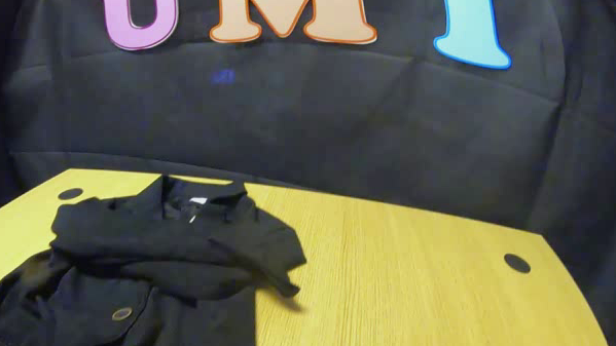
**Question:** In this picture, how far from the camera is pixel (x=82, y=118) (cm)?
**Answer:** I'd say 85.7 cm.

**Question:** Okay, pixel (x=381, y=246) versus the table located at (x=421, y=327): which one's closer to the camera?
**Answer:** The nearer one is the table located at (x=421, y=327).

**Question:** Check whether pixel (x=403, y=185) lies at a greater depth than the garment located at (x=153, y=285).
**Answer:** Yes

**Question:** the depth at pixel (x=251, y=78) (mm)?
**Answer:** Depth: 737 mm.

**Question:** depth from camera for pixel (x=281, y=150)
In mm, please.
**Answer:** The depth is 762 mm.

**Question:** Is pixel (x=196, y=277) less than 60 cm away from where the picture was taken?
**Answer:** Yes

